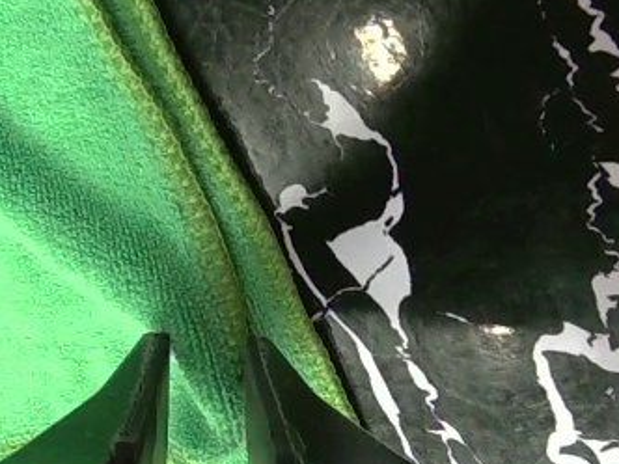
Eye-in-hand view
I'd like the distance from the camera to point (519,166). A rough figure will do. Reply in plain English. From the lens, point (519,166) is about 12 cm away.
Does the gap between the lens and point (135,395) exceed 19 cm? No
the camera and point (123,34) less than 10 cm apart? No
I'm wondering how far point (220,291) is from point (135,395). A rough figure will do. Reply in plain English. Between point (135,395) and point (220,291), the distance is 4 cm.
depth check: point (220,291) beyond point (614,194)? Yes
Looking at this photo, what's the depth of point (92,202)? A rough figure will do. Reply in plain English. The estimated depth of point (92,202) from the camera is 15 cm.
